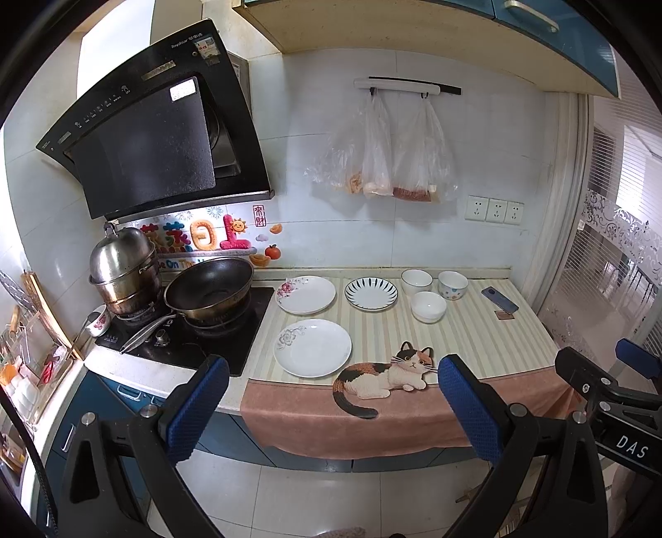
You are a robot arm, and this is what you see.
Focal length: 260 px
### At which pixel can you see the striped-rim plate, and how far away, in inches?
(371, 293), 34.2 inches

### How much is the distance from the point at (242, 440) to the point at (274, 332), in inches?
approx. 15.9 inches

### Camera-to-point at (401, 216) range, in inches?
approx. 31.9 inches

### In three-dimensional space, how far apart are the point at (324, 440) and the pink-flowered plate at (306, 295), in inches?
approx. 19.1 inches

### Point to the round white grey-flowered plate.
(313, 348)

